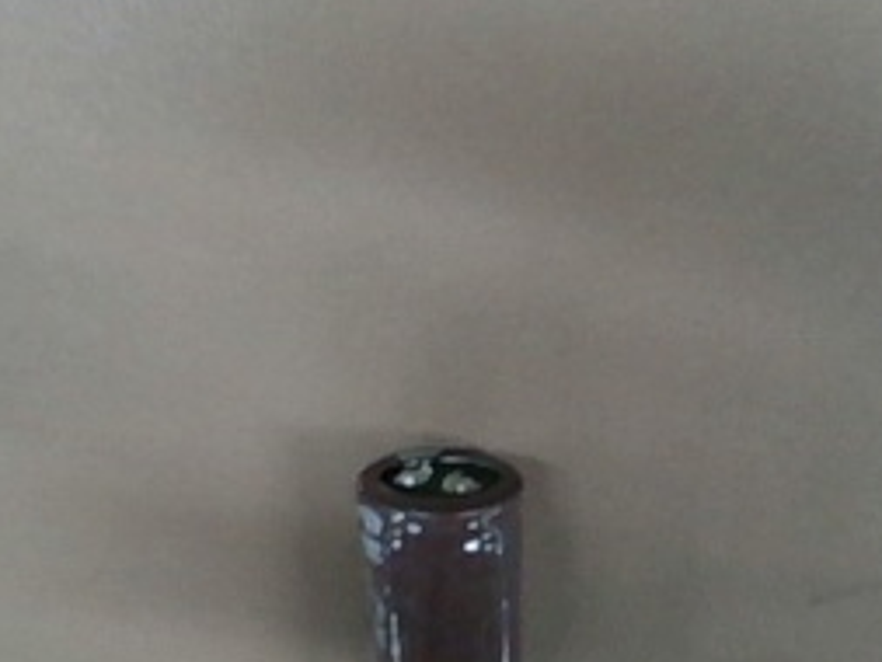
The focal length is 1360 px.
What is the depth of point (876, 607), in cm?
26.2
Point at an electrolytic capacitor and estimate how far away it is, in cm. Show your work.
Pixel: (441, 510)
Edge pixels: (374, 632), (517, 632)
Apparent size = 517 - 374 = 143 px
True size ≈ 2.5 cm
Distance = focal length × true size / apparent size = 1360 × 2.5 / 143 = 23.8 cm
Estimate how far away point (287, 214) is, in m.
0.245
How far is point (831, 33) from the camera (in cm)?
23.3
